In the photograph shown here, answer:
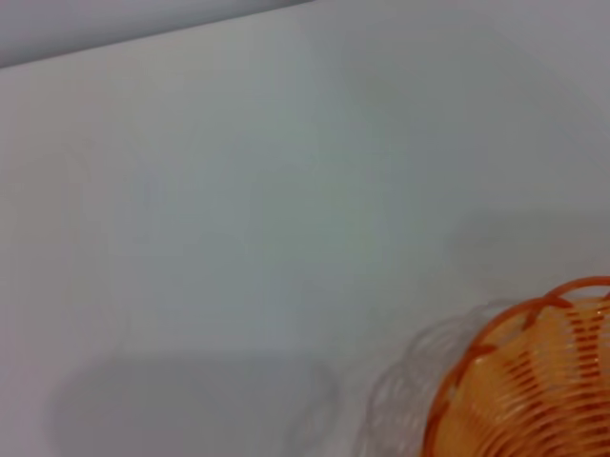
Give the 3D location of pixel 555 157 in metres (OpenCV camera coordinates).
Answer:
(0.123, -0.035, 0.281)

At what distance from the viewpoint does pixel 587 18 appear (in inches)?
12.95

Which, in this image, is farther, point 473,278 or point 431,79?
point 431,79

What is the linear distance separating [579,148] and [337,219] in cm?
12.6

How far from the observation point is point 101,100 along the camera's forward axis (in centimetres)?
28.6

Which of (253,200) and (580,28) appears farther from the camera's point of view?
(580,28)

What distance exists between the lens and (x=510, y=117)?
294 mm

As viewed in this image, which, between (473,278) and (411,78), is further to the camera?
(411,78)

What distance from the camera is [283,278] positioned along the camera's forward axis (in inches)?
9.56

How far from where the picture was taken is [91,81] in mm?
292

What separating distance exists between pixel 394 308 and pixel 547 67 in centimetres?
16.6

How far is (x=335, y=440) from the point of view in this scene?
0.694 feet

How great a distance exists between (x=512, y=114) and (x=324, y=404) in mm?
176

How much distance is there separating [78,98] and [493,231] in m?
0.21

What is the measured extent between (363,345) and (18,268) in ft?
0.47

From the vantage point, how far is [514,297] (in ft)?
0.81

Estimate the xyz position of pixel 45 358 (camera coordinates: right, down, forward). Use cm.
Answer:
(-9.5, 4.8, 22.0)

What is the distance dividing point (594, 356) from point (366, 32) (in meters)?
0.20

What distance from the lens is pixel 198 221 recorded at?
0.25 metres

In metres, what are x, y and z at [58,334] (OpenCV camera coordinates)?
(-0.092, 0.040, 0.225)

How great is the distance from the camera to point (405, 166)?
0.907 ft
